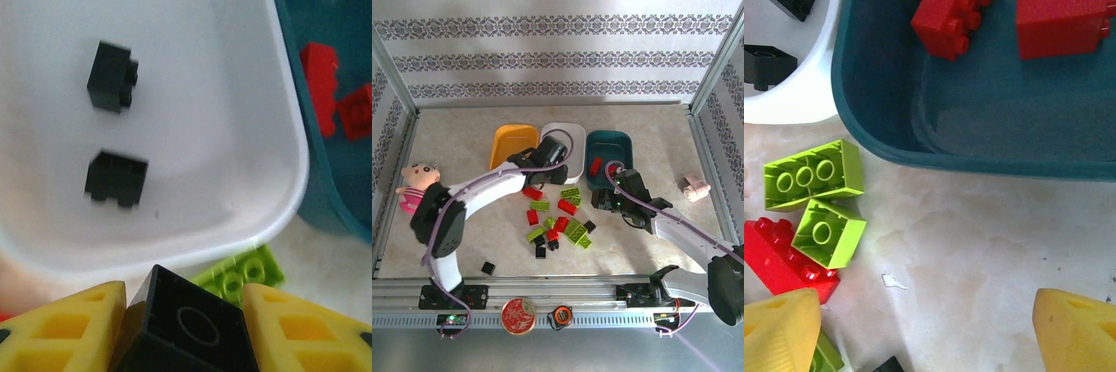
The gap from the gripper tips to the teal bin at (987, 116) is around 11.6 cm.
